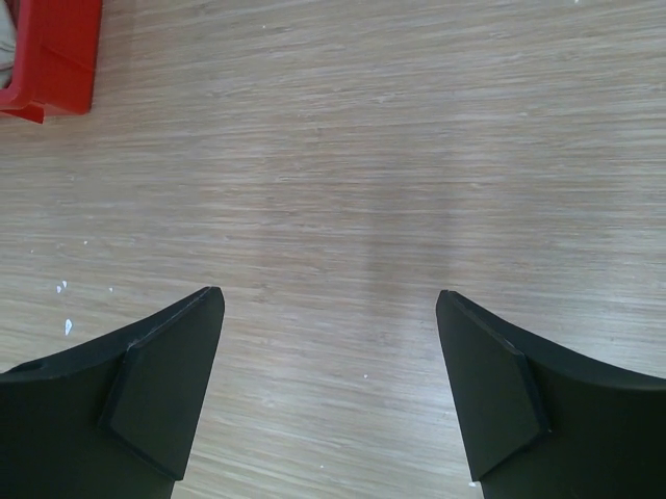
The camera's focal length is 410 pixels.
Q: From where this photo was taken, how far away is the spot at (249, 441)?
A: 34.1 centimetres
Q: If you measured from the camera, would the spot at (33, 464) or the spot at (245, 396) be closer?
A: the spot at (33, 464)
Q: what is distance of the spot at (395, 129) to the camera
A: 30.8 centimetres
Q: Identify whichever of the spot at (283, 460) and the spot at (498, 376) lies farther from the camera.
A: the spot at (283, 460)
Q: what is distance of the spot at (272, 16) to the camera
A: 34.9 centimetres
Q: Distance, the spot at (249, 441) to the spot at (33, 464)?
A: 31.0 centimetres
Q: Using depth, how far is the spot at (498, 376) from the spot at (395, 129)?
A: 24.6 centimetres
